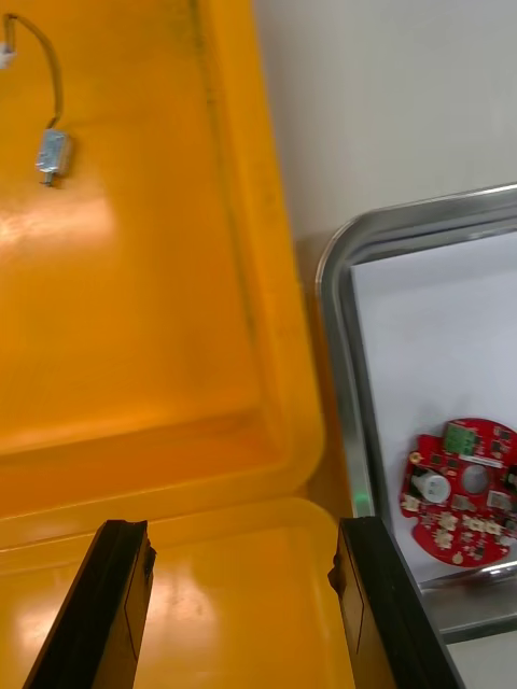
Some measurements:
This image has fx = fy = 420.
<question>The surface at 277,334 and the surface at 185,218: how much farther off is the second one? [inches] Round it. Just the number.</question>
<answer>2</answer>
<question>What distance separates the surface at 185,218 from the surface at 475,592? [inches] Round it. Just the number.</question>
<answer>12</answer>
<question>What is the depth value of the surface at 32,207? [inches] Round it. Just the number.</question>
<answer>9</answer>
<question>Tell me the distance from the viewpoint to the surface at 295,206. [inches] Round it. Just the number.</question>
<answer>9</answer>
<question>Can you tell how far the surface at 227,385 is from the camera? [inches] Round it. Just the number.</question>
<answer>10</answer>
